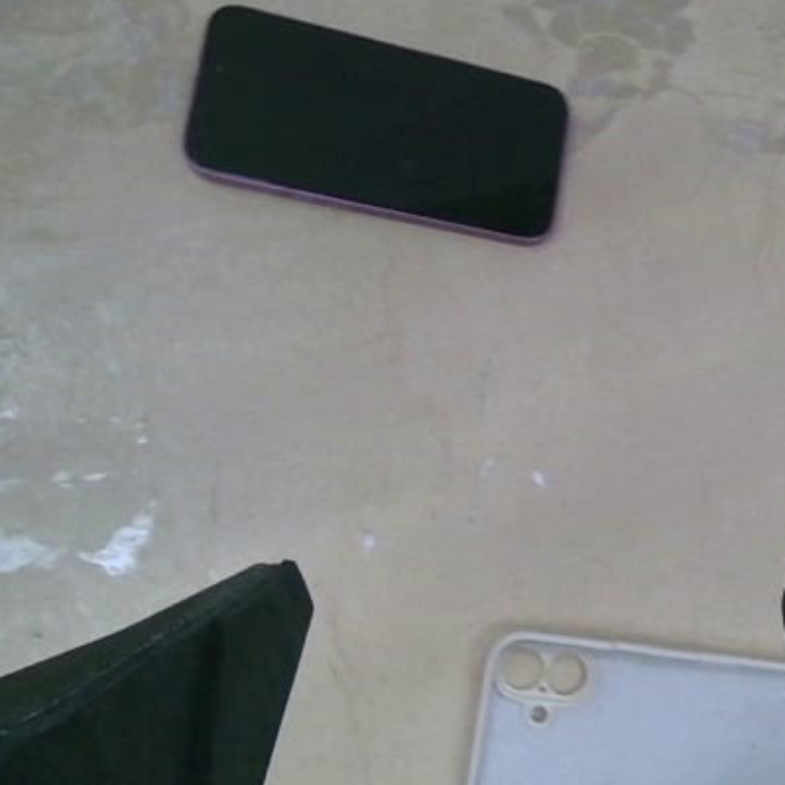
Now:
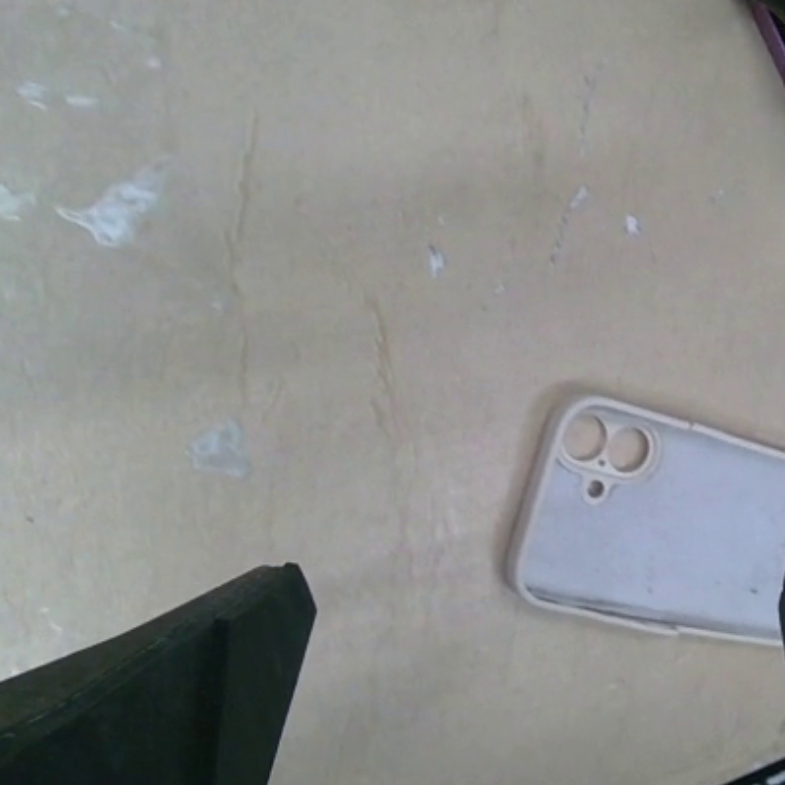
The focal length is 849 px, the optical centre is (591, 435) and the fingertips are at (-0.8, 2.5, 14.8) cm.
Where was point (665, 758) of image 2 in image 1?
out of view
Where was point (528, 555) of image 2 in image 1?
[481, 783]
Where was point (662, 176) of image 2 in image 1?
[561, 434]
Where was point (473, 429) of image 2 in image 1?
[419, 675]
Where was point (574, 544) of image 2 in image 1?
[528, 768]
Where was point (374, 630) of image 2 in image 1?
out of view
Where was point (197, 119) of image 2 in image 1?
[174, 471]
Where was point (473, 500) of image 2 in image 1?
[428, 738]
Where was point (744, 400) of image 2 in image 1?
[682, 612]
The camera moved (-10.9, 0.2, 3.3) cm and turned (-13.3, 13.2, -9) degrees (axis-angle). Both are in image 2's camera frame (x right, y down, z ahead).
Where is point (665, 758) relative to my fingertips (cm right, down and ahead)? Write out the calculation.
In image 1: out of view, so can't triangulate
Depth ≈ 33.6 cm
Right of the camera = (x − centre x) × depth / focal length = (665 − 591) × 33.6 / 849 = 2.9 cm
Down from the camera = (y − centre y) × depth / focal length = (758 − 435) × 33.6 / 849 = 12.8 cm
Offset = (right, down, depth) − fingertips = (2.9, 12.8, 33.6) − (-0.8, 2.5, 14.8) = (3.7, 10.3, 18.8) cm
Would closing now pinch that exact spot? no
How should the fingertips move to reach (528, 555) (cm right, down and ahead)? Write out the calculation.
In image 1: (481, 783)
Lens distortion: small
Without the rotation = (481, 783) rotated by (13.3, -13.2, 9) degrees = (247, 547)
Parallax in x = 247 − 528 = -281 px
Pixels from centre = 247 − 591 = -344 px
Depth = (focal length × move right − pixels from centre × move ahead) / parallax = (849 × (-10.9) − (-344) × 3.3) / (-281) = (-9254.1 − (-1135.2)) / (-281) = -8118.9 / (-281) = 28.9 cm
Right of the camera = (x − centre x) × depth / focal length = (528 − 591) × 28.9 / 849 = -2.1 cm
Down from the camera = (y − centre y) × depth / focal length = (555 − 435) × 28.9 / 849 = 4.1 cm
Offset = (right, down, depth) − fingertips = (-2.1, 4.1, 28.9) − (-0.8, 2.5, 14.8) = (-1.3, 1.6, 14.1) cm
Would closing now pinch that exact spot? no
